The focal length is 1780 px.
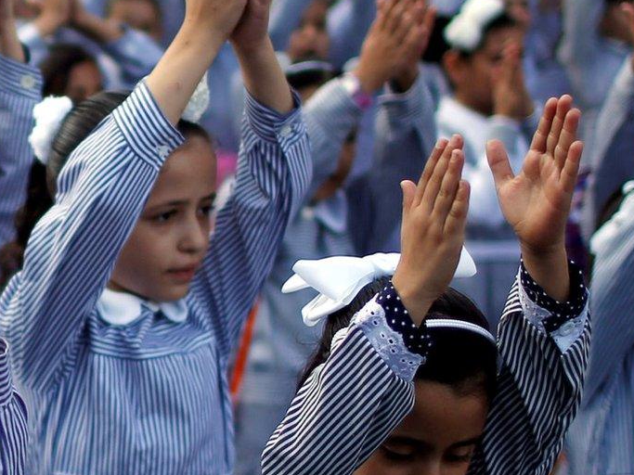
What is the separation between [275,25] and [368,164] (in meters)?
1.48

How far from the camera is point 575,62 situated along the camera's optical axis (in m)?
6.46

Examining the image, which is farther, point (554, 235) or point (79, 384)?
point (79, 384)

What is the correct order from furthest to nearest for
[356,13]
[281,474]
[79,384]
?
[356,13] → [79,384] → [281,474]

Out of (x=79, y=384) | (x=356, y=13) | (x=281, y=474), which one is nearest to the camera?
(x=281, y=474)

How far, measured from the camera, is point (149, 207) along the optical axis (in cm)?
276

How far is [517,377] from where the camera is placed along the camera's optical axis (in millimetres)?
2221

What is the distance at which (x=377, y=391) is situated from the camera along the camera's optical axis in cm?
190

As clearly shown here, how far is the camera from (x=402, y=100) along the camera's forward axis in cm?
394

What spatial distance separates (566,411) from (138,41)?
345 cm

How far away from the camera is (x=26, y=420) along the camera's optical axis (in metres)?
1.92

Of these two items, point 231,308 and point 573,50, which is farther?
point 573,50

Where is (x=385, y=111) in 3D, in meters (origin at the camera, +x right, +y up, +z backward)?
(0.15, 0.28, -4.02)

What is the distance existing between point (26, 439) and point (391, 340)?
41 cm

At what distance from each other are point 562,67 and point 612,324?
4162mm

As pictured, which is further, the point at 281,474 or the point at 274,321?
the point at 274,321

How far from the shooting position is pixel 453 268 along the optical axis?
1955mm

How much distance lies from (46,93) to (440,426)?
264 cm

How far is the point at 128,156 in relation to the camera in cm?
250

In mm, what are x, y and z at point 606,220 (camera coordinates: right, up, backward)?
(520, 29, -3343)

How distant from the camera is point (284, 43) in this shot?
239 inches

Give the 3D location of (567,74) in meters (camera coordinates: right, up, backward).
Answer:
(0.92, 0.61, -6.88)

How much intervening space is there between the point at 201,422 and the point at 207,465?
0.23 ft
